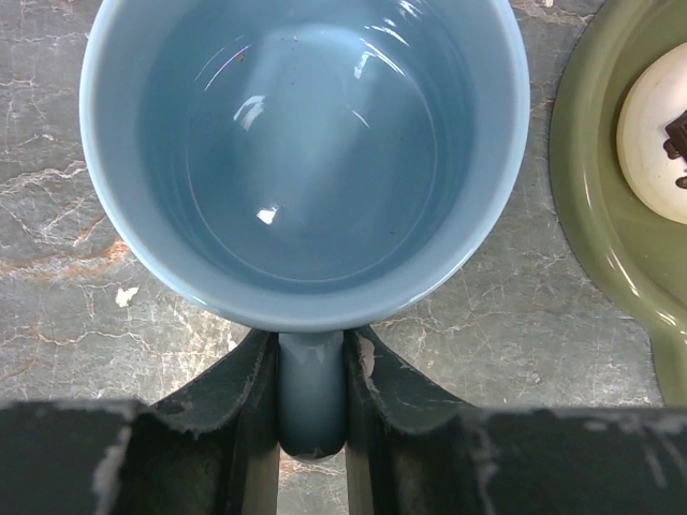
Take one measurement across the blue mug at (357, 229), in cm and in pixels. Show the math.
True span ≈ 7.6 cm
Edge pixels: (117, 229), (490, 229)
Span in pixels = 490 - 117 = 373 px
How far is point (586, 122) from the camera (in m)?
0.168
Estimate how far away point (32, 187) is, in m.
0.185
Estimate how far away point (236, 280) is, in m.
0.104
